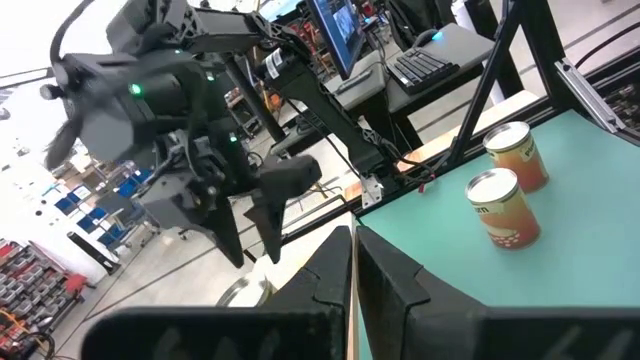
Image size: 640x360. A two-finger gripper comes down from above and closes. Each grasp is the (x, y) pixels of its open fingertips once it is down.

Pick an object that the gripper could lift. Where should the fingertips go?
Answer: [[467, 212], [531, 187]]

